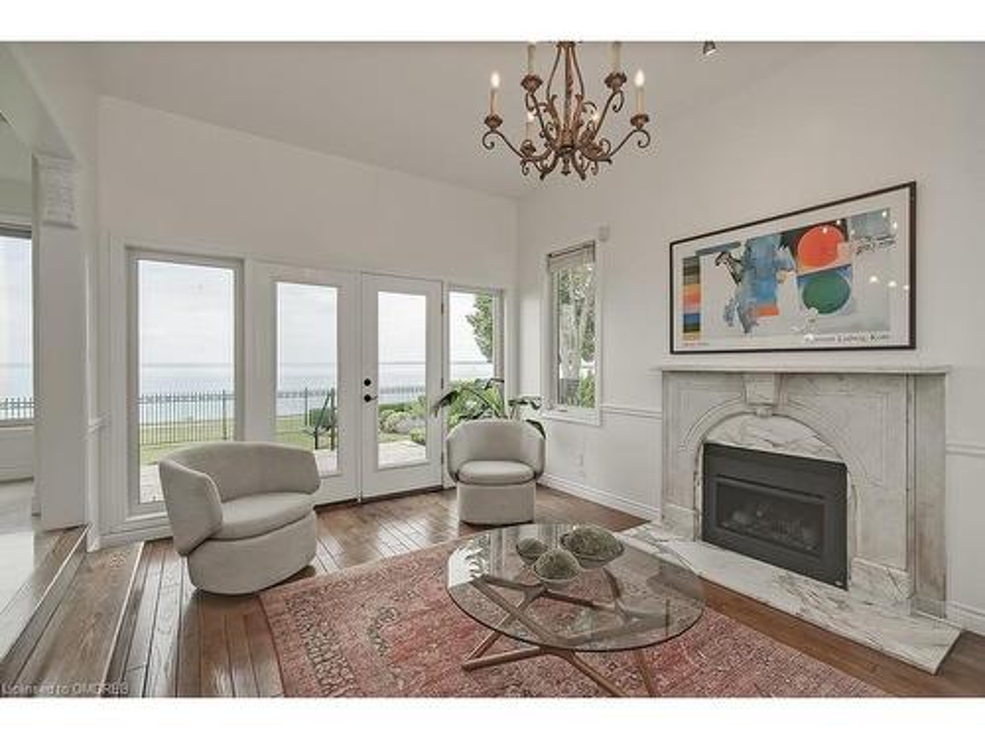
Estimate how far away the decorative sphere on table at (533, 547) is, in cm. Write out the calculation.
Endpoints: (515, 547), (548, 547)
True span ≈ 14.1 cm
Span in pixels = 548 - 515 = 33 px
Focal length ≈ 450 px
Depth = focal length · true span / span in pixels = 450 · 14.1 / 33 = 192.3 cm
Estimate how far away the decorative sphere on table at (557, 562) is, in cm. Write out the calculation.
Endpoints: (533, 567), (581, 567)
True span ≈ 18.3 cm
Span in pixels = 581 - 533 = 48 px
Depth = focal length · true span / span in pixels = 450 · 18.3 / 48 = 171.6 cm
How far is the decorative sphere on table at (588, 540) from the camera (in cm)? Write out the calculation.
Endpoints: (560, 540), (623, 546)
True span ≈ 26.7 cm
Span in pixels = √((623 - 560)² + (546 - 540)²) = 63 px
Depth = focal length · true span / span in pixels = 450 · 26.7 / 63 = 190.7 cm
